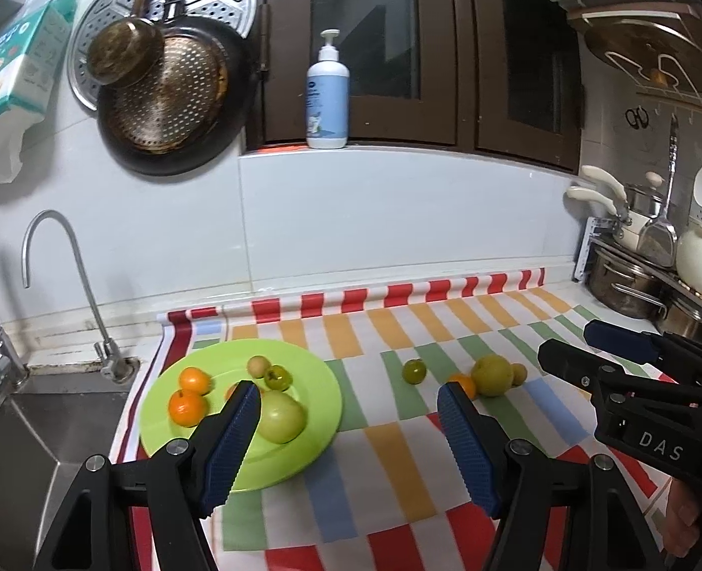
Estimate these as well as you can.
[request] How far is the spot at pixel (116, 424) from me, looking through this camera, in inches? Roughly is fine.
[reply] The camera is 11 in from the spot at pixel (116, 424).
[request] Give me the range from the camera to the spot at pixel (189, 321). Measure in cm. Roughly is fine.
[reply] Estimated at 43 cm.
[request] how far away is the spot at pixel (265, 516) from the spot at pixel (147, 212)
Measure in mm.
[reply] 403 mm
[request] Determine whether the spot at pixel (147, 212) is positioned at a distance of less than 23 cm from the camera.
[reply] no
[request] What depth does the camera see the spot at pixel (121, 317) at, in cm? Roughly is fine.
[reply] Looks like 40 cm.
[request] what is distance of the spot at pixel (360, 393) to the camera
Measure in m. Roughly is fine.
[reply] Approximately 0.33 m.
